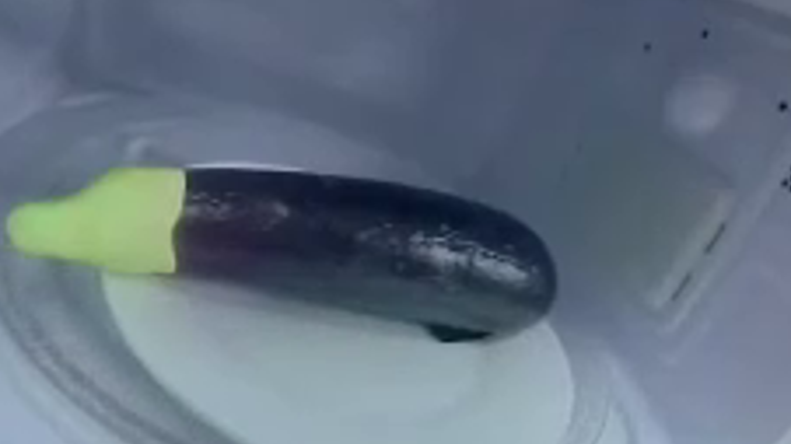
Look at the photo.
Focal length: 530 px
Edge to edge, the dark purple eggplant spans 0.042 m.
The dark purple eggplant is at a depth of 0.166 m.
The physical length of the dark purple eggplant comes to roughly 0.168 m.
